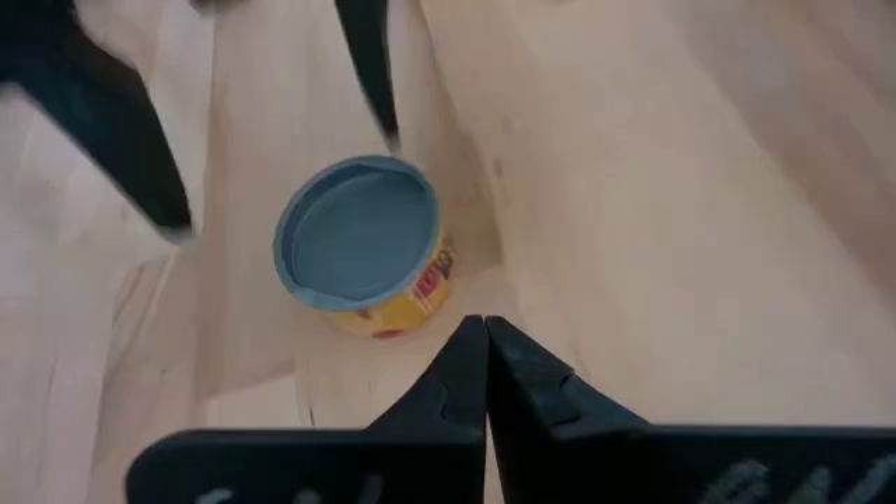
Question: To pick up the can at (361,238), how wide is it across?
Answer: 0.059 metres

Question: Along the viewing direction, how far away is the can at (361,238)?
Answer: 0.162 metres

